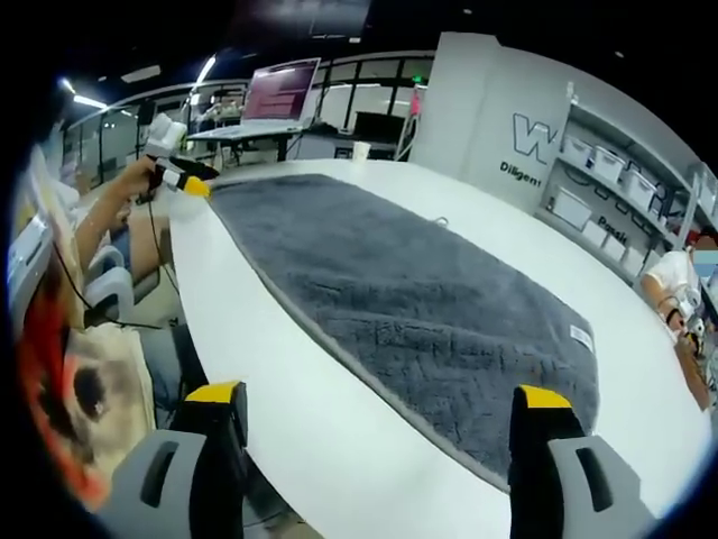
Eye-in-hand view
The distance between the camera and the point at x=394, y=113 comes out to 3.298 m.
The point at x=290, y=82 sits 0.533 m from the camera.
The point at x=305, y=429 is at a depth of 0.127 m.
